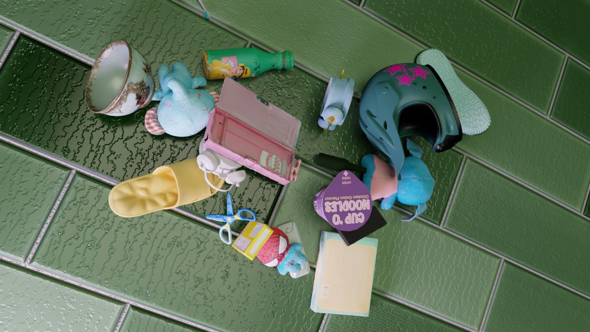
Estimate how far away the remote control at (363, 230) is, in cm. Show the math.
Opposite edges: (343, 239), (381, 214)
Physical span across the view ~ 11.3 cm
Apparent span = sqrt((381 - 343)**2 + (239 - 214)**2) = 45 px
Focal length ~ 420 px
Distance from the camera = focal length * physical span / apparent span = 420 * 11.3 / 45 = 105.5 cm
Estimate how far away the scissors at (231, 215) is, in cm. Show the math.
Opposite edges: (251, 209), (221, 241)
Physical span across the view ~ 9.9 cm
Apparent span = sqrt((251 - 221)**2 + (241 - 209)**2) = 44 px
Distance from the camera = focal length * physical span / apparent span = 420 * 9.9 / 44 = 94.5 cm
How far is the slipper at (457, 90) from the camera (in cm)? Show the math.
Opposite edges: (427, 48), (483, 132)
Physical span across the view ~ 27.3 cm
Apparent span = sqrt((483 - 427)**2 + (132 - 48)**2) = 101 px
Distance from the camera = focal length * physical span / apparent span = 420 * 27.3 / 101 = 113.5 cm
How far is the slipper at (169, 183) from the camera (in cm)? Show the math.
Opposite edges: (108, 202), (204, 176)
Physical span across the view ~ 21.8 cm
Apparent span = sqrt((204 - 108)**2 + (202 - 176)**2) = 99 px
Distance from the camera = focal length * physical span / apparent span = 420 * 21.8 / 99 = 92.5 cm
